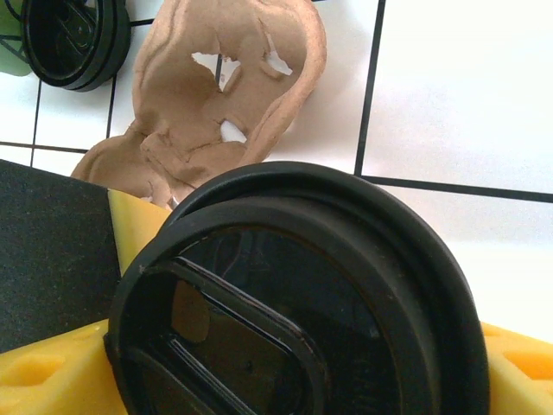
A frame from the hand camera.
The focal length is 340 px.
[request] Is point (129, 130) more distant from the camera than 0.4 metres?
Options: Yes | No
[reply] No
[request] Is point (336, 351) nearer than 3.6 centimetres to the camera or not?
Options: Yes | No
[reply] No
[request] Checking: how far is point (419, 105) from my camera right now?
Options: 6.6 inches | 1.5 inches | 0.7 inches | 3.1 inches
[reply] 6.6 inches
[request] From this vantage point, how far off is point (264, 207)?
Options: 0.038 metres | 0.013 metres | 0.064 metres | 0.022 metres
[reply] 0.064 metres
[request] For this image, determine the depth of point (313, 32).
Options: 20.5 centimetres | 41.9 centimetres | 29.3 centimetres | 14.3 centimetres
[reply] 14.3 centimetres
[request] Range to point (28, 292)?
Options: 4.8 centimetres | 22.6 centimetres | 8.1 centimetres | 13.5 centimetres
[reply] 8.1 centimetres
